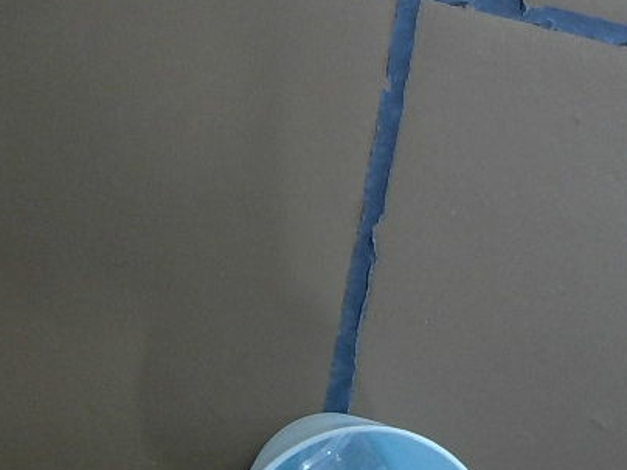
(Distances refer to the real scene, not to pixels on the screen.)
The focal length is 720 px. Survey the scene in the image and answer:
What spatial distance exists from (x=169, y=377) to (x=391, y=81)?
0.142 m

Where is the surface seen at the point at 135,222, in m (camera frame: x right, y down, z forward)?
(-0.065, -0.005, 0.274)

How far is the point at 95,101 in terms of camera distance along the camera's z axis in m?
0.275

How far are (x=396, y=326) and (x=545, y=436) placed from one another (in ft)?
0.245

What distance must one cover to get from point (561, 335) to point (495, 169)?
0.072 meters

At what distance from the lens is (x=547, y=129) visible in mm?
292

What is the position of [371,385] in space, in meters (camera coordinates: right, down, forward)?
(0.022, 0.058, 0.278)

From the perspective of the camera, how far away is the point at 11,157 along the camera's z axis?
27.1 centimetres

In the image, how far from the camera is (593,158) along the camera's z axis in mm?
293

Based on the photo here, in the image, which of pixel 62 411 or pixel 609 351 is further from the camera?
pixel 609 351

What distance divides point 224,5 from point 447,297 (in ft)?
0.473

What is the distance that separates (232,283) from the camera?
276 millimetres

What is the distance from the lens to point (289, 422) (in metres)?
0.274

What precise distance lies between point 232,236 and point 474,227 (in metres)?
0.096

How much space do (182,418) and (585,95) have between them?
0.207 meters

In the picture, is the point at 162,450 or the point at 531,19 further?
the point at 531,19

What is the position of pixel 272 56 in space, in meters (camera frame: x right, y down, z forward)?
(-0.016, -0.070, 0.283)

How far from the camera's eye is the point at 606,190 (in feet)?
0.962

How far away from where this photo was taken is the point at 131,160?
10.84 inches

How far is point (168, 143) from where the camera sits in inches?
10.91
